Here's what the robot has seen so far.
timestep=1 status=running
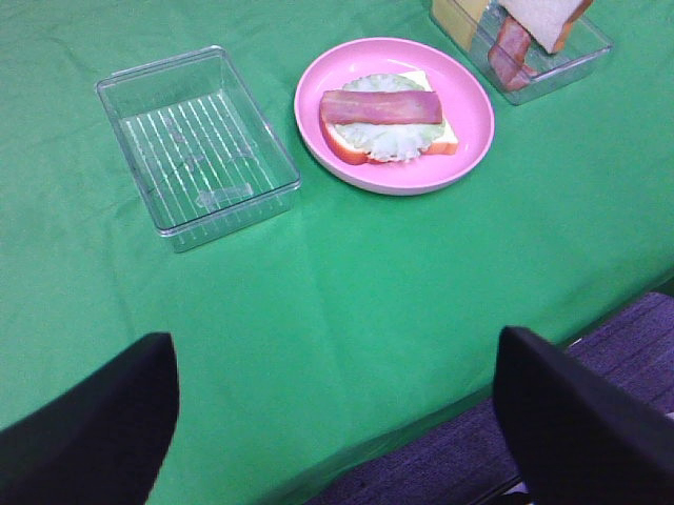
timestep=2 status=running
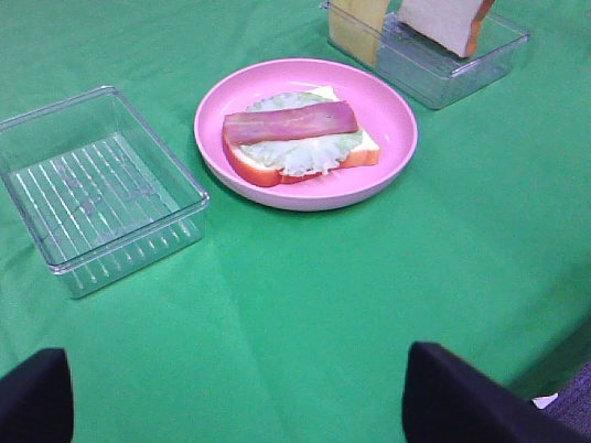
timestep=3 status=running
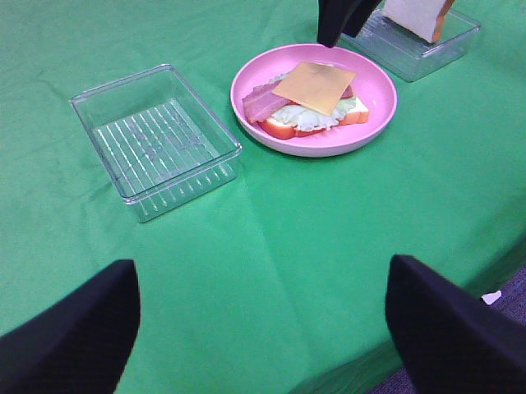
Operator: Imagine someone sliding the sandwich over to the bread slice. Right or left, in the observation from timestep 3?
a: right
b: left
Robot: a
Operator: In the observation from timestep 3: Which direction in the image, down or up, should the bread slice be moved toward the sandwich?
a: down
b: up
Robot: a
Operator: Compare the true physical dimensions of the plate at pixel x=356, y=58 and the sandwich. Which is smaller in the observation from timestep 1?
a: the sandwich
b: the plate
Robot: a
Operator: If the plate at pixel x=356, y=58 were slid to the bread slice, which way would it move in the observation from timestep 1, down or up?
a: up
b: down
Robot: b
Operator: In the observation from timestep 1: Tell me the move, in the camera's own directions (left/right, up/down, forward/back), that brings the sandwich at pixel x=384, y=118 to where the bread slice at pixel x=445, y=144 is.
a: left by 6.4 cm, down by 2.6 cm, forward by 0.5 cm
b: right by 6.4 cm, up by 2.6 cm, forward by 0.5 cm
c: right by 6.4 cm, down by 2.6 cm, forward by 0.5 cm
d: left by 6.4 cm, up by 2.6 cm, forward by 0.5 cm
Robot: c
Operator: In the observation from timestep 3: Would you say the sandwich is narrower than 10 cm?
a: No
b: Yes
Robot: a
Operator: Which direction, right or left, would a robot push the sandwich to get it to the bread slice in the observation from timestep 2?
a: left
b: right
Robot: b
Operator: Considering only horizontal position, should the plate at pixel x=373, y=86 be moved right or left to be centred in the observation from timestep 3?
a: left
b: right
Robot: a
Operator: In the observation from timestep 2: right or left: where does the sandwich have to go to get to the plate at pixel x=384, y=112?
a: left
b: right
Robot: b
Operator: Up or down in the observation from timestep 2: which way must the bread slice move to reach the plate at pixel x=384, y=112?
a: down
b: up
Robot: a
